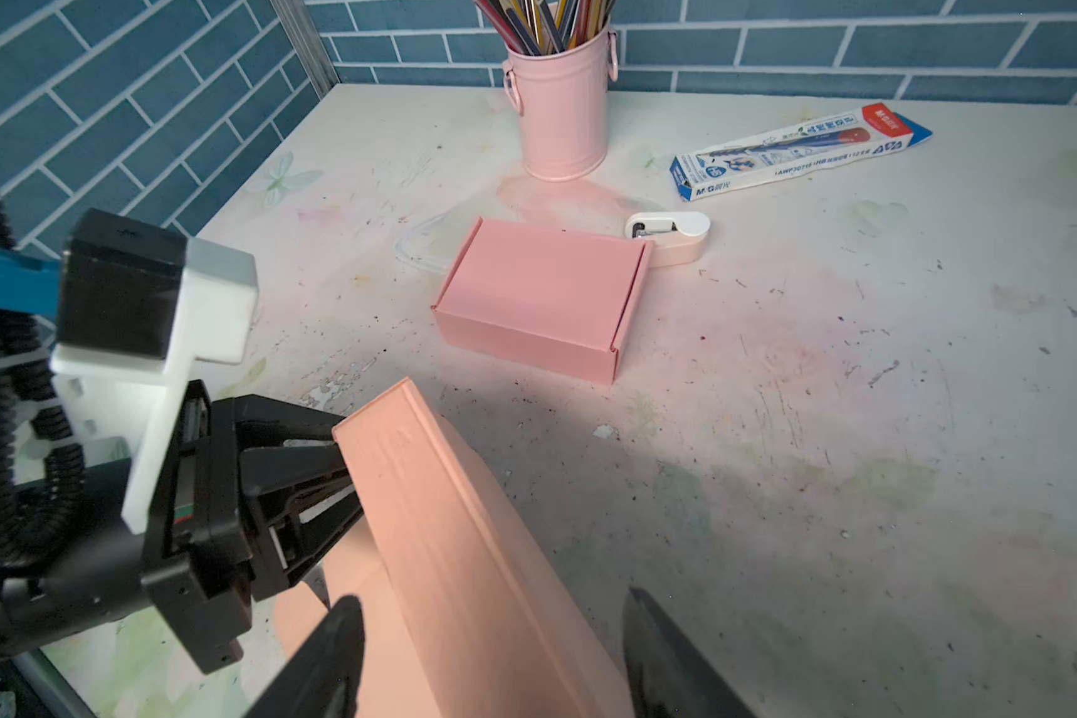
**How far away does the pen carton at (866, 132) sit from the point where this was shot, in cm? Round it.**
~38cm.

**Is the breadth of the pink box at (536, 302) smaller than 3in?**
No.

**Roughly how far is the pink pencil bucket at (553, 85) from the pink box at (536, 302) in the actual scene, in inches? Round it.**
~8in.

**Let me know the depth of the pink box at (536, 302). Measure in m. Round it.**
~0.33m.

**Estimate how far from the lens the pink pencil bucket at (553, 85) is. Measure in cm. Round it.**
~38cm.

